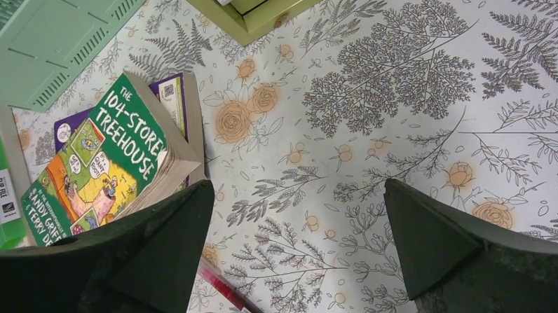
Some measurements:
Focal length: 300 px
Would pushing the red pen at pixel (225, 285) away from the books at pixel (106, 159) send it rightward in this image?
Yes
The books at pixel (106, 159) gets reached by a sideways scan starting at the image centre if the scan goes which way, right or left?
Left
If this photo were flipped upside down, would the books at pixel (106, 159) appear above the red pen at pixel (225, 285)?
No
Shifting the gripper to the camera's left: is that moving closer to the red pen at pixel (225, 285)?
Yes
